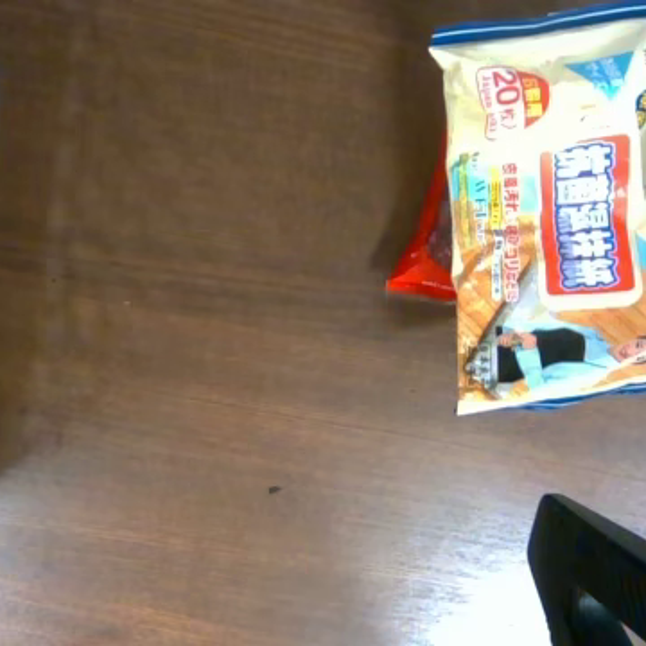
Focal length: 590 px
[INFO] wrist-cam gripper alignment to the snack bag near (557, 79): 15.9 cm to the right; 5.4 cm up.
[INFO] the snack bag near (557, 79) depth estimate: 29.8 cm.
